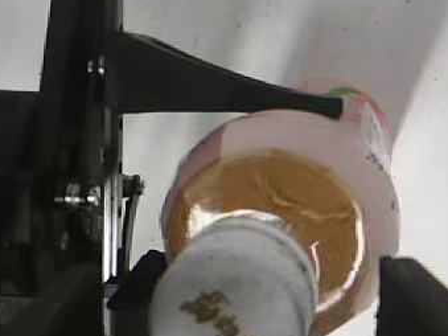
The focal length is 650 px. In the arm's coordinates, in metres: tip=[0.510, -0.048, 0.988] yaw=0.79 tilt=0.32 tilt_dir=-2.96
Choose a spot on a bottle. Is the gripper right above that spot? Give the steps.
Bottle: at (350, 163)
Going straight down, the gripper lands at: (241, 309)
Offset right in the image: about 0.016 m
Offset up in the image: about 0.018 m
Image right, in the arm's axes = (cos(yaw), sin(yaw)) = (cos(0.79), sin(0.79)) = (0.704, 0.710)
Image up, in the arm's axes = (-sin(yaw), cos(yaw)) = (-0.710, 0.704)
Move = offset right * image right + offset up * image up = 0.016 * (0.704, 0.710) + 0.018 * (-0.710, 0.704) = (-0.002, 0.024) m
Goal = tip + move = (0.510, -0.048) + (-0.002, 0.024) = (0.508, -0.024) m
Length of the move = sqrt((-0.002)^2 + 0.024^2) = 0.024 m
Lined up (within 0.02 m)? 0.024 >= 0.02, so no
